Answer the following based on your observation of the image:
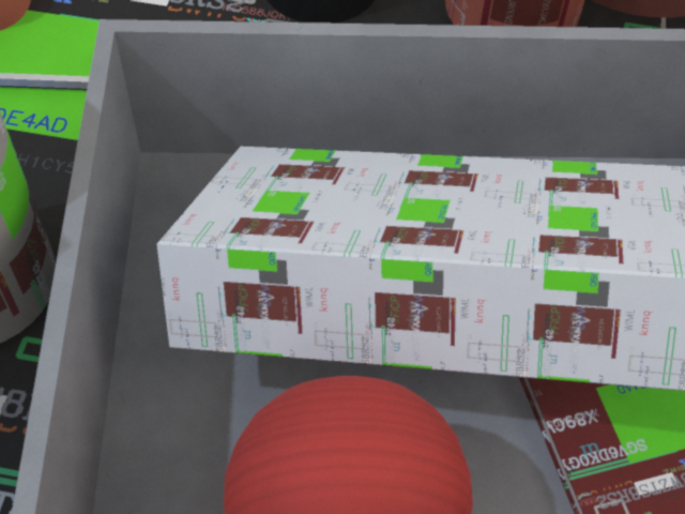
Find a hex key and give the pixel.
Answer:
[37,81]

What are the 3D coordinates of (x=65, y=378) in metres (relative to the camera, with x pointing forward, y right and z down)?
(0.324, -0.086, 0.038)

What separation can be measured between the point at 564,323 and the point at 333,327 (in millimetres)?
74

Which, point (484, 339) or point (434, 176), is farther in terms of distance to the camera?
point (434, 176)

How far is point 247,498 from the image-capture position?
0.998 feet

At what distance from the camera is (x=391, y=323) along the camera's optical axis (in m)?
0.330

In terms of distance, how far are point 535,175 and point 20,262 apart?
0.190 metres

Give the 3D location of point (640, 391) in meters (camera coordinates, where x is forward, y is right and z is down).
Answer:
(0.385, 0.112, 0.050)

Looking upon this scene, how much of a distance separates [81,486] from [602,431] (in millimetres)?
185

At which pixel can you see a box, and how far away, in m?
(448, 266), 0.317 m

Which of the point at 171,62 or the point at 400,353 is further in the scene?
the point at 171,62

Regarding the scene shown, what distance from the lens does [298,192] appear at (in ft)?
1.210

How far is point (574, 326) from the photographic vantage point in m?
0.317

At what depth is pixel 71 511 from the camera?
0.333 meters

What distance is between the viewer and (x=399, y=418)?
1.005ft

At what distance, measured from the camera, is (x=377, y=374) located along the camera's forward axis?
39.7 centimetres

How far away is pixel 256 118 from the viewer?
437mm

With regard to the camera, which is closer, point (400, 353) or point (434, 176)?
point (400, 353)

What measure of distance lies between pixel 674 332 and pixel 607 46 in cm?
14.0
